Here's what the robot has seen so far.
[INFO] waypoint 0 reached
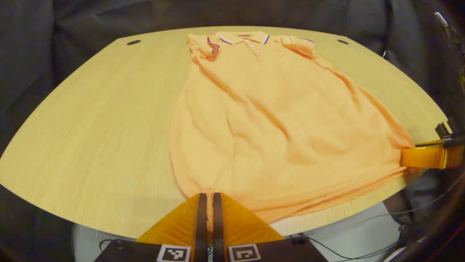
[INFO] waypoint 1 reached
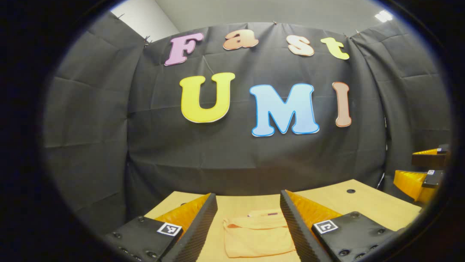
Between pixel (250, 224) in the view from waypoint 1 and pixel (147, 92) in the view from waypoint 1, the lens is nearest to pixel (250, 224) in the view from waypoint 1.
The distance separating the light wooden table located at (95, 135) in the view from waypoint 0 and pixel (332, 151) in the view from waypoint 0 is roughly 13 inches.
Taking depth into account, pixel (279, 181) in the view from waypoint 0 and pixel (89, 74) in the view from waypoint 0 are 21 inches apart.
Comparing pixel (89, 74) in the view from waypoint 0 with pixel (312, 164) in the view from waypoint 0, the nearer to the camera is pixel (312, 164) in the view from waypoint 0.
